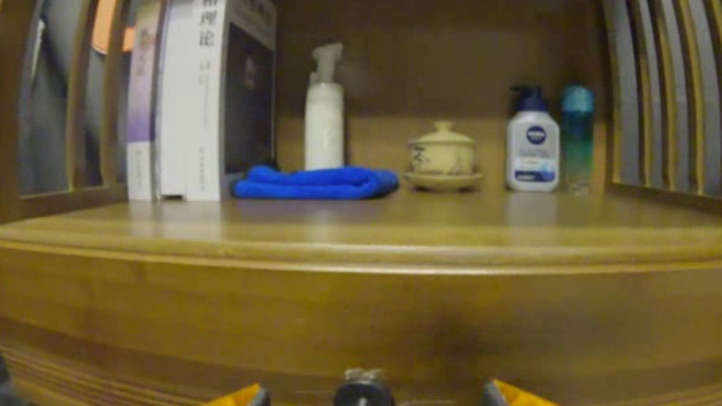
(1) Is it more than 0.2m from the camera to the white-and-blue bottle?
Solution: Yep.
